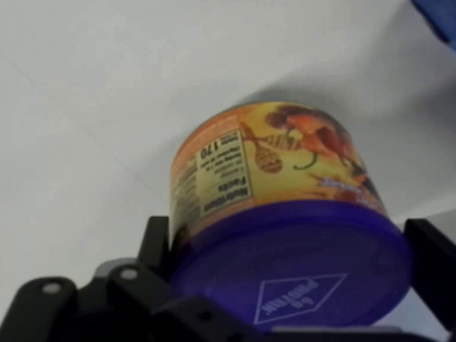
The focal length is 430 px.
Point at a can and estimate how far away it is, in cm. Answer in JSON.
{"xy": [291, 209], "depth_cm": 12.7}
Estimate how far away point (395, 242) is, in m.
0.133
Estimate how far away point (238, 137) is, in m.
0.157
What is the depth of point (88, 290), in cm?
11.6
